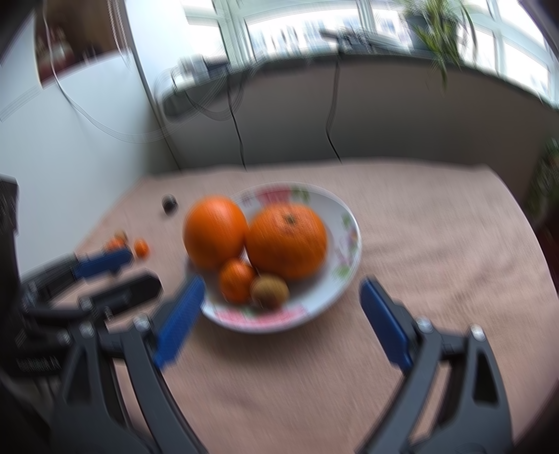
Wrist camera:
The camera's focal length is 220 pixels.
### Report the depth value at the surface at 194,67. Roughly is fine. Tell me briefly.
Close to 43 centimeters.

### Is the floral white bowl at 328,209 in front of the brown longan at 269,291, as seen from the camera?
no

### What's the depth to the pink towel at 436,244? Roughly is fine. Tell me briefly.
19 centimeters.

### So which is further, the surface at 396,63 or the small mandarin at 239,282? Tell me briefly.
It would be the surface at 396,63.

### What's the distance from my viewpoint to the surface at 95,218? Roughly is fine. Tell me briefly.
Its depth is about 37 centimeters.

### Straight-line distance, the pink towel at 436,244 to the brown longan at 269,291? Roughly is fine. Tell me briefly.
Around 18 centimeters, point to point.

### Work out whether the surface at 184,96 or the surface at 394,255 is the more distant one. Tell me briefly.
The surface at 184,96, by depth.

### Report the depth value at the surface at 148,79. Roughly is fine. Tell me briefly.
That's 44 centimeters.

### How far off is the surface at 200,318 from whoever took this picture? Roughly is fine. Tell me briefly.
Roughly 18 centimeters from the viewpoint.

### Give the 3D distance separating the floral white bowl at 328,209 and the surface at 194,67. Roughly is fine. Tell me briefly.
Estimated: 53 centimeters.

